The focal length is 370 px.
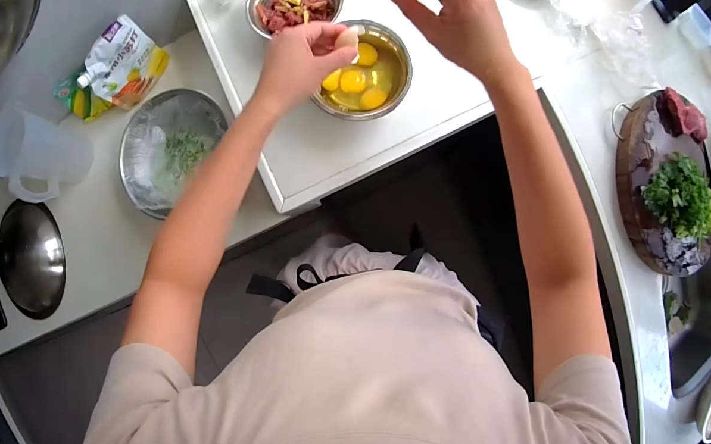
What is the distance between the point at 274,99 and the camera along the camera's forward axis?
1.080 feet

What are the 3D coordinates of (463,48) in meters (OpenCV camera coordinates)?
(0.088, -0.133, 0.254)

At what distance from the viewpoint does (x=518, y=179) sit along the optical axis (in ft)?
1.03

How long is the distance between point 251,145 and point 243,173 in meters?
0.03

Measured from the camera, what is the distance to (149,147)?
549 mm

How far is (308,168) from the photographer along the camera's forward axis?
496 millimetres

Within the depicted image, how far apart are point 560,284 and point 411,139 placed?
28.8cm

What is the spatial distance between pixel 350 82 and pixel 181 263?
33.5 centimetres

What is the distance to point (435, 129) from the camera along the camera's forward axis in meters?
0.51

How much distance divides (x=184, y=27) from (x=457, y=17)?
573 millimetres

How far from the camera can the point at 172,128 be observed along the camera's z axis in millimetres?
569

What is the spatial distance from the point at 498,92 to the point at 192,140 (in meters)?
0.49

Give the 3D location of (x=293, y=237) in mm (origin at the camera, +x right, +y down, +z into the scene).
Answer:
(-212, 54, 1257)

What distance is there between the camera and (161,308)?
0.28m

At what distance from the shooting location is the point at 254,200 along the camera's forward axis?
59.2 centimetres

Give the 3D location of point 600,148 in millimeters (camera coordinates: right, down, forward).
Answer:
(414, -112, 503)

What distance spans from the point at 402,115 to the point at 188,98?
347 millimetres

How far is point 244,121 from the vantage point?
33.0 cm
